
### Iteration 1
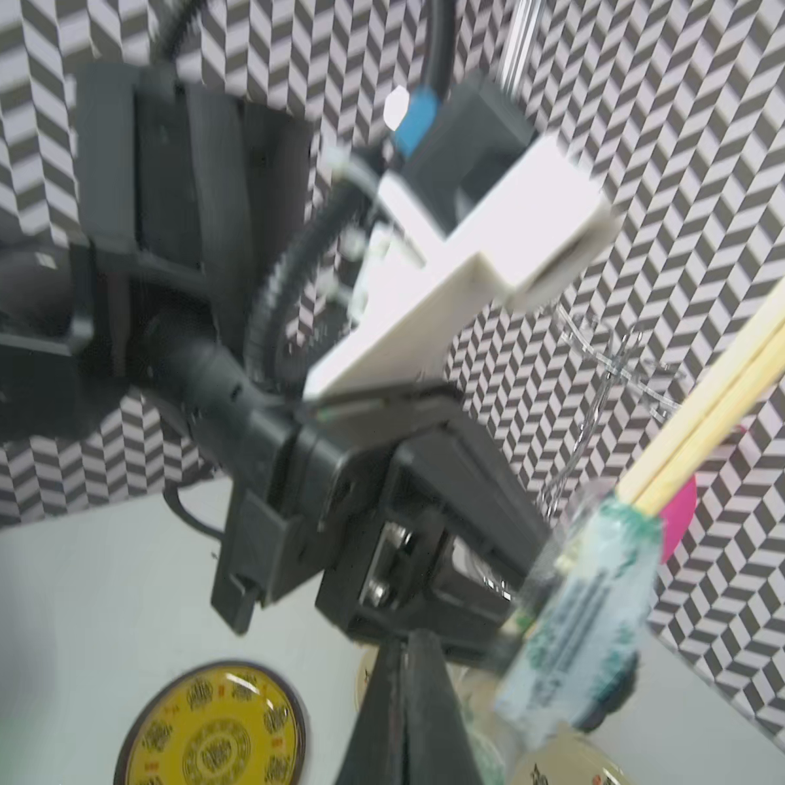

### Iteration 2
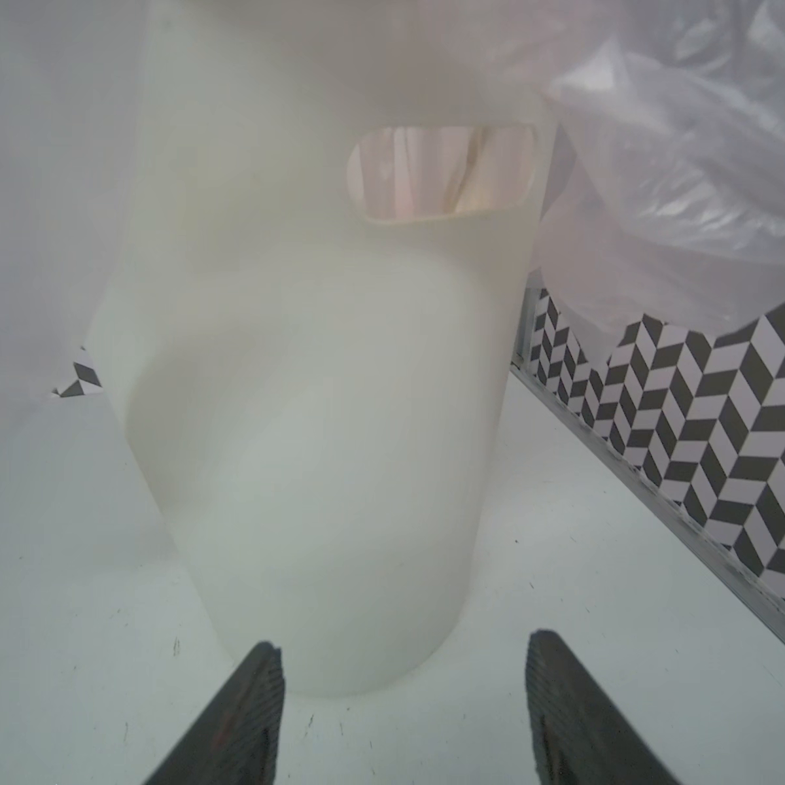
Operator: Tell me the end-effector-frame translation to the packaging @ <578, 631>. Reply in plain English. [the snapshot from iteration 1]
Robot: About 4.2cm to the right, 0.5cm up and 0.3cm forward.
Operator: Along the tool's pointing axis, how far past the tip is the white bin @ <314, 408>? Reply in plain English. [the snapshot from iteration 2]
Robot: 5.3cm ahead.
